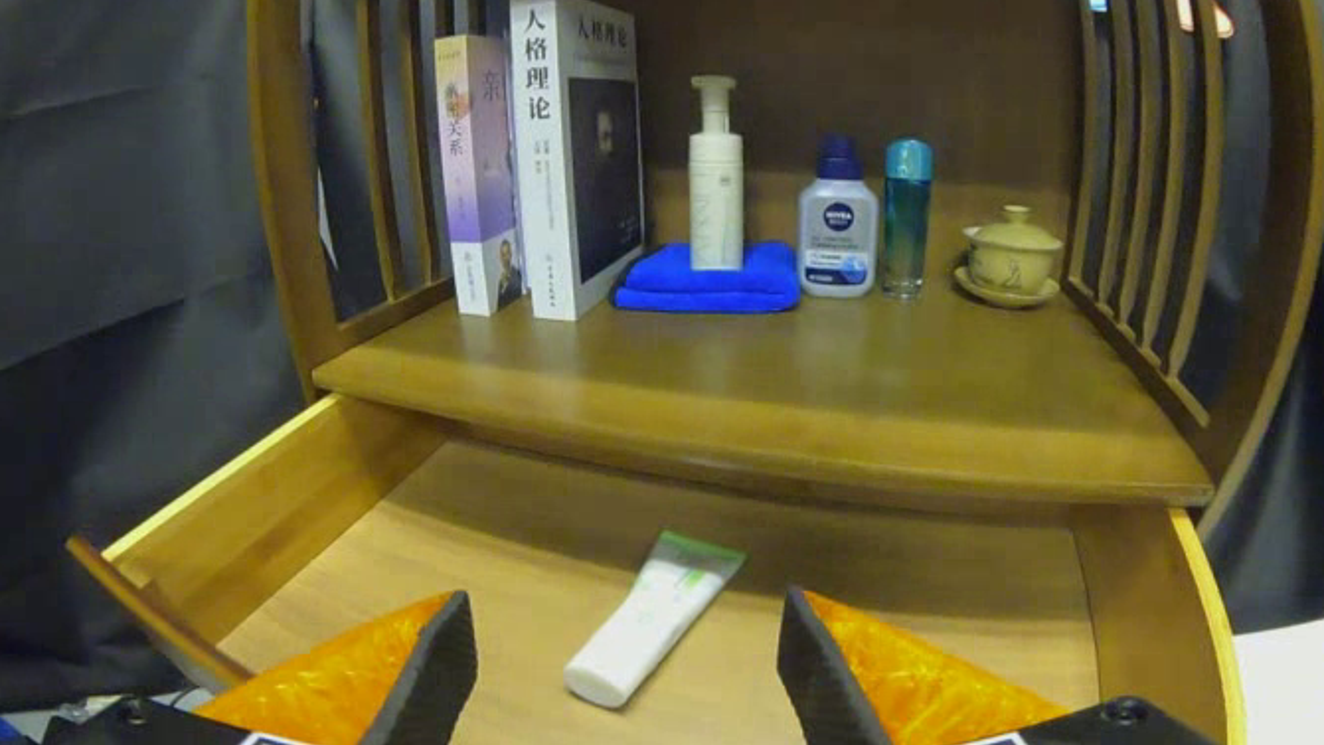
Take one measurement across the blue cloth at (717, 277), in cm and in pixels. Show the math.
True size ≈ 12.8 cm
Edges: (623, 277), (797, 277)
Apparent size = 797 - 623 = 174 px
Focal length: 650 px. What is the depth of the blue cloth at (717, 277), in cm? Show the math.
Distance from the camera = focal length · true size / apparent size = 650 · 12.8 / 174 = 47.8 cm
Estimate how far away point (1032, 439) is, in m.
0.274
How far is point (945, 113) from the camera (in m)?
0.494
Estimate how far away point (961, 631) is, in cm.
29.3
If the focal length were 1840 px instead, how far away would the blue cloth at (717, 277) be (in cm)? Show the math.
Distance from the camera = focal length · true size / apparent size = 1840 · 12.8 / 174 = 135.4 cm
